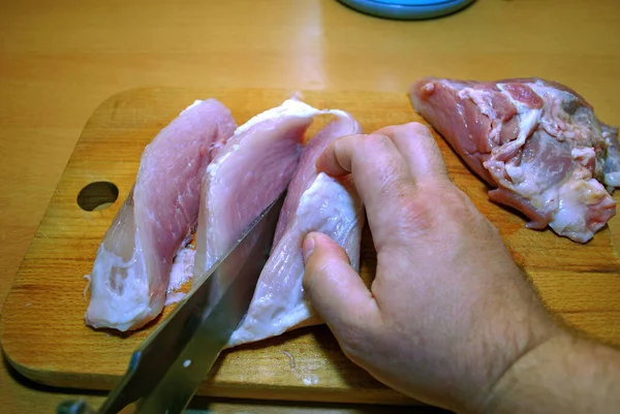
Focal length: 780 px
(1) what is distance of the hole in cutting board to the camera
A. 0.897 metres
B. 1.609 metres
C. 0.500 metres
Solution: C
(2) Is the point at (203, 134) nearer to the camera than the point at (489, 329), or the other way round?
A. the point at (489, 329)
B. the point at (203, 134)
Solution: A
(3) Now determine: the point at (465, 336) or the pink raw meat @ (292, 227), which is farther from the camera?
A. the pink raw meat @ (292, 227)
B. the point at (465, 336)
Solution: A
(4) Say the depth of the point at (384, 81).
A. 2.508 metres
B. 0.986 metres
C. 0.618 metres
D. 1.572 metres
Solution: C
